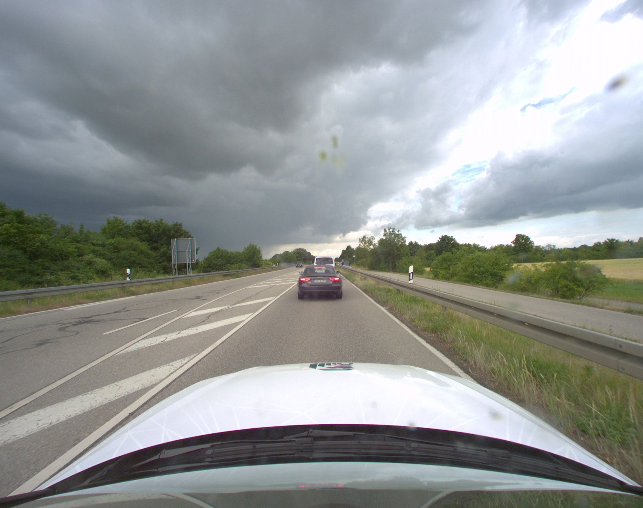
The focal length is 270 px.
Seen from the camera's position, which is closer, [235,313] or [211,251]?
[235,313]

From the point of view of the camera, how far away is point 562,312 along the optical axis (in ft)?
24.7

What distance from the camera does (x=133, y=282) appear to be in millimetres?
14197

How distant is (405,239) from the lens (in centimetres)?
3602

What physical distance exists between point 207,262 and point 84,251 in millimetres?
23321

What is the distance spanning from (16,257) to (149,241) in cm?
2117

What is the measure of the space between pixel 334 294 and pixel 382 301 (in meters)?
1.92

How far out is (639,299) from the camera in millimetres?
12668

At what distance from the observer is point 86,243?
80.5ft

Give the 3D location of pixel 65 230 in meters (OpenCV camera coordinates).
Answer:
(-23.43, -2.11, 25.34)

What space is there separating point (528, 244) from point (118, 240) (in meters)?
93.8

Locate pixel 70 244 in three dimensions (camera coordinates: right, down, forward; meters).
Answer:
(-21.15, -0.76, 23.26)

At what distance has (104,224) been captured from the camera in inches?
1275

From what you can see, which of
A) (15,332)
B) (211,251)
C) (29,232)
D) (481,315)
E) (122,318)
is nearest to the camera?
(481,315)

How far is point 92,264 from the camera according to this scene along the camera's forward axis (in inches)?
874

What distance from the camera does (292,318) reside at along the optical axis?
7.28m

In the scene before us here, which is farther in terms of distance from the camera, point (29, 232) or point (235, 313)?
point (29, 232)

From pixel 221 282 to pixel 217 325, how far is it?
52.3 ft

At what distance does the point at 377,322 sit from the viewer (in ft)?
21.5

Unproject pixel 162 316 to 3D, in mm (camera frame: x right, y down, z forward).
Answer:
(-4569, 1802, 7852)

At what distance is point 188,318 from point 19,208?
935 inches

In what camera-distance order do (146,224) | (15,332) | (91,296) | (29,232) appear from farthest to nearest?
(146,224)
(29,232)
(91,296)
(15,332)

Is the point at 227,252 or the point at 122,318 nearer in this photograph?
the point at 122,318
